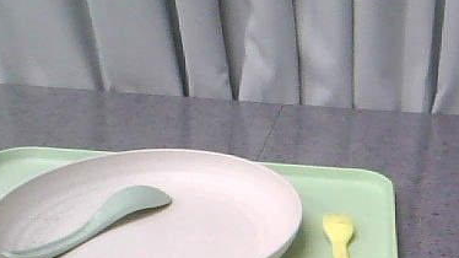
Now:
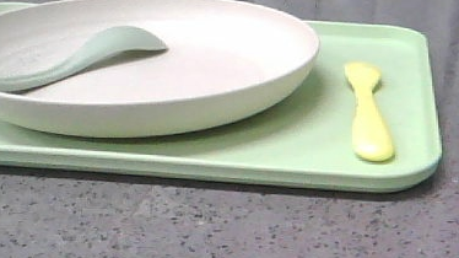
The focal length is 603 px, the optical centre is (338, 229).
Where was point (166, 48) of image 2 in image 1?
[171, 201]
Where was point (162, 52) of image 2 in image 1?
[168, 205]
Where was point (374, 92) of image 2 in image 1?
[348, 246]
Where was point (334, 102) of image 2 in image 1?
[314, 256]
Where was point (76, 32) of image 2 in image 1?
[92, 186]
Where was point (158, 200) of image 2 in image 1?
out of view
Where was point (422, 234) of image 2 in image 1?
out of view
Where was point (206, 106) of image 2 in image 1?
out of view
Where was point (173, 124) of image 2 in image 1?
out of view
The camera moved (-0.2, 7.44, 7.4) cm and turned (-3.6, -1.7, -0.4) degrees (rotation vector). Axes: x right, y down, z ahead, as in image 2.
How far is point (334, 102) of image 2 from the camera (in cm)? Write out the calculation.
Same point in image 1: (314, 256)
Lens distortion: small
Corrected for the turn = (314, 256) rotated by (3.6, 1.7, 0.4) degrees = (332, 218)
Parallax in y = 218 − 102 = 116 px
Pixels from centre = 218 − 229 = -11 px
Depth = (focal length × move down − pixels from centre × move ahead) ÷ parallax = (603 × 7.44 − (-11) × 7.4) ÷ 116 = (4486.32 − (-81.4)) ÷ 116 = 4567.72 ÷ 116 = 39.4 cm
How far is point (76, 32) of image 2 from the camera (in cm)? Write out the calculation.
Same point in image 1: (92, 186)
Lens distortion: small
Corrected for the turn = (92, 186) rotated by (3.6, 1.7, 0.4) degrees = (112, 147)
Parallax in y = 147 − 32 = 115 px
Pixels from centre = 147 − 229 = -82 px
Depth = (focal length × move down − pixels from centre × move ahead) ÷ parallax = (603 × 7.44 − (-82) × 7.4) ÷ 115 = (4486.32 − (-606.8)) ÷ 115 = 5093.12 ÷ 115 = 44.3 cm
